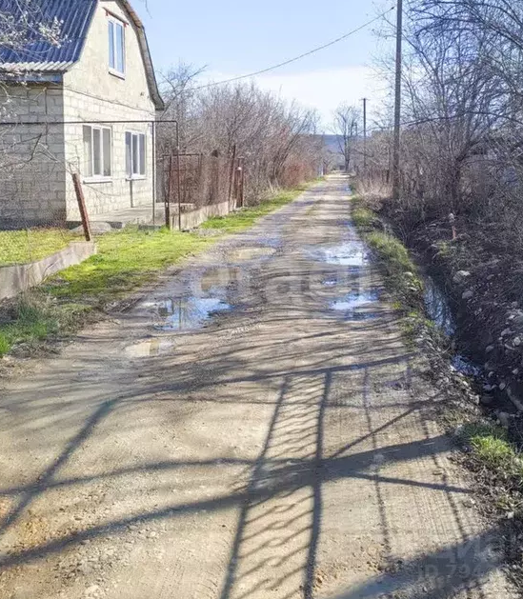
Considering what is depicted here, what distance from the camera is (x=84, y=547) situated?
3384mm

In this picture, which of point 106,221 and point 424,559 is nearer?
point 424,559

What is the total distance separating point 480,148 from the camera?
1542 cm

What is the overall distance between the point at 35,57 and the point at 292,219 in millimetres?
9544

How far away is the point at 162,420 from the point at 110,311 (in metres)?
3.59

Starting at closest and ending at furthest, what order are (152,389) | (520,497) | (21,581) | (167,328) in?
(21,581) < (520,497) < (152,389) < (167,328)

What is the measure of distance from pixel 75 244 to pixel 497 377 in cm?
748

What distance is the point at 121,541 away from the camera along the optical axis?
343cm

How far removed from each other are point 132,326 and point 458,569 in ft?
17.0

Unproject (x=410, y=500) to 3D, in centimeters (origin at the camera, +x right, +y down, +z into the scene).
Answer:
(87, 117, 387)

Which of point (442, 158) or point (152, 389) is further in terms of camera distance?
point (442, 158)

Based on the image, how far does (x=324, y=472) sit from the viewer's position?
4.20 m

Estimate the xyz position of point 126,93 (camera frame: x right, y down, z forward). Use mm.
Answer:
(-4134, -6295, 20227)

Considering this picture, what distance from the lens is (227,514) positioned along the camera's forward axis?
3.68m

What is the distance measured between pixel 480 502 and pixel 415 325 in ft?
13.5

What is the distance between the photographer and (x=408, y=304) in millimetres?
9204

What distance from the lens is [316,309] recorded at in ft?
28.2

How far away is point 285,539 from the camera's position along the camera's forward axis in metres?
3.46

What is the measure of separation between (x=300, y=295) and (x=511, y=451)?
5129 mm

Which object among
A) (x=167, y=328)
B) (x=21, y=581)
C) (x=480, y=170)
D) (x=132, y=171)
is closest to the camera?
(x=21, y=581)

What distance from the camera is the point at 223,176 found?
23.0 meters

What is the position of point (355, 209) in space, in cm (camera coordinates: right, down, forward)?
(376, -361, 2620)

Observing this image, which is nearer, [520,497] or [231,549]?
[231,549]
